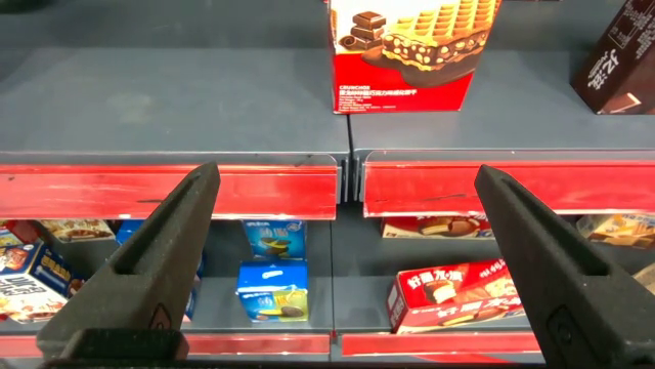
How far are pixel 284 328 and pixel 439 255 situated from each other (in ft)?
1.03

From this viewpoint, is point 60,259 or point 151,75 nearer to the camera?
point 151,75

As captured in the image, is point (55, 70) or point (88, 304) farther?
point (55, 70)

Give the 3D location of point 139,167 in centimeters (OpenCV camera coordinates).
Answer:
(-12.6, -1.2, 22.5)

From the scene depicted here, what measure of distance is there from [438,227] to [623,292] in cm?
58.0

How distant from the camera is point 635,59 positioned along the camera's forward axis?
0.717ft

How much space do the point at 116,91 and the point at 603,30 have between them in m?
0.46

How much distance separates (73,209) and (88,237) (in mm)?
485

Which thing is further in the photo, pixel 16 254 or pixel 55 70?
pixel 16 254

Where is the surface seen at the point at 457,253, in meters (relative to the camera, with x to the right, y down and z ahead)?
(0.252, 0.132, 0.634)

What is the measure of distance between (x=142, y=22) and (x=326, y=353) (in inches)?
21.66

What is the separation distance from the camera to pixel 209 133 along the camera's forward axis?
0.24m

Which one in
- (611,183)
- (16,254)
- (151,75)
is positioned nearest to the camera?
(611,183)

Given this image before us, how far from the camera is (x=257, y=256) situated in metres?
0.60

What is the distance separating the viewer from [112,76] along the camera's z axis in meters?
0.28

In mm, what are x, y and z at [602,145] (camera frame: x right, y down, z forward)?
(191, -27, 228)

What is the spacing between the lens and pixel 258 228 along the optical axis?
1.772 ft

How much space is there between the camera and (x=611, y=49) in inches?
9.23

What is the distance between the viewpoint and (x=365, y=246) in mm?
646

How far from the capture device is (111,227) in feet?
2.01

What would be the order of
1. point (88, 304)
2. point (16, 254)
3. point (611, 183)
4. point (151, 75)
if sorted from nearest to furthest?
point (88, 304)
point (611, 183)
point (151, 75)
point (16, 254)

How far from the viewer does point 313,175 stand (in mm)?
225

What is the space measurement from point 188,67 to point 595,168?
12.75 inches
